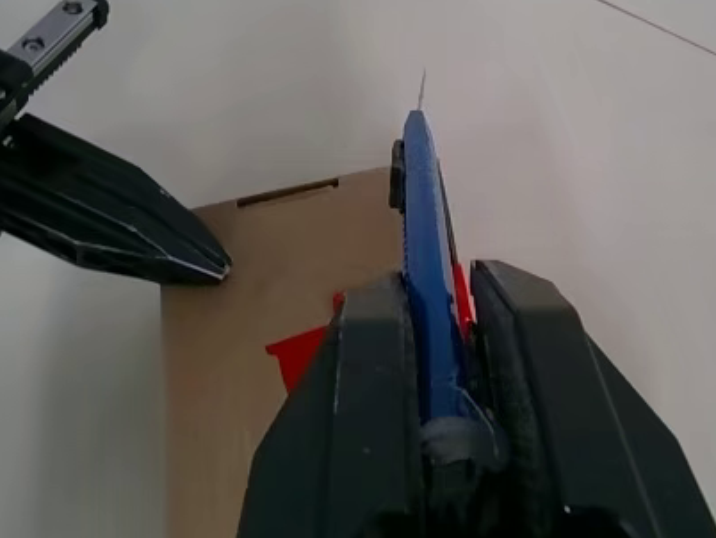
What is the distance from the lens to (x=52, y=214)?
7.18 inches

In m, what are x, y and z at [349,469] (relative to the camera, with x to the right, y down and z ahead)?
(-0.001, 0.016, 0.059)

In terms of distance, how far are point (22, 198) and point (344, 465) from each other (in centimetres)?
15.0

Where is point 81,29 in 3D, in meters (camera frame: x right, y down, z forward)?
(-0.076, -0.066, 0.194)

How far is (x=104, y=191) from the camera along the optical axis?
188 mm

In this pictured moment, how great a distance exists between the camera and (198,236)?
7.74 inches

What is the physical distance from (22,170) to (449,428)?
0.500 feet

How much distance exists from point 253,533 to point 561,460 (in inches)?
1.02

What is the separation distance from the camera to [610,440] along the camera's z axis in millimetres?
60

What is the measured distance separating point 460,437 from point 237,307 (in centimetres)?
13.8

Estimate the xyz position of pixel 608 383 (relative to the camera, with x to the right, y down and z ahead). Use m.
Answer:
(0.024, 0.011, 0.066)

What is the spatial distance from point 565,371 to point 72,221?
151 mm

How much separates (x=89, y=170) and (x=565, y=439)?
0.162m

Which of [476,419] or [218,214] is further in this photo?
[218,214]

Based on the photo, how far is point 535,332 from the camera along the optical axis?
0.236 feet

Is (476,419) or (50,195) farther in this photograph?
(50,195)

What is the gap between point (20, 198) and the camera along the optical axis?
0.180 m

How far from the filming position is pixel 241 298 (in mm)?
199

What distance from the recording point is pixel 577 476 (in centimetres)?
5.7

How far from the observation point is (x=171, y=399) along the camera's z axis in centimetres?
19.1
